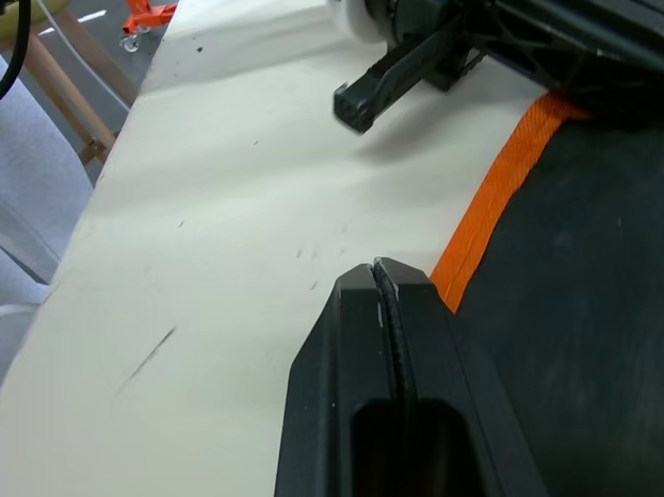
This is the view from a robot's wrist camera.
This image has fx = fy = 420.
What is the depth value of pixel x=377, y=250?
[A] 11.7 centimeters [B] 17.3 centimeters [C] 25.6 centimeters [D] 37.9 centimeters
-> [A]
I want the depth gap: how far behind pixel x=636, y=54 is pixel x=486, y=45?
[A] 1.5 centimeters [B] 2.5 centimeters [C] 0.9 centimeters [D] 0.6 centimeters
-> [B]
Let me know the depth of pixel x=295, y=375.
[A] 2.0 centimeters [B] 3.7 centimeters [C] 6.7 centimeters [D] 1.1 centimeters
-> [C]
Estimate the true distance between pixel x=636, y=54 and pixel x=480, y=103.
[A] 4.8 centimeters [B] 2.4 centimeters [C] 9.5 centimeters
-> [A]
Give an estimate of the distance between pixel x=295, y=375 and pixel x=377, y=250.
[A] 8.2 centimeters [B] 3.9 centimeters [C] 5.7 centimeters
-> [C]
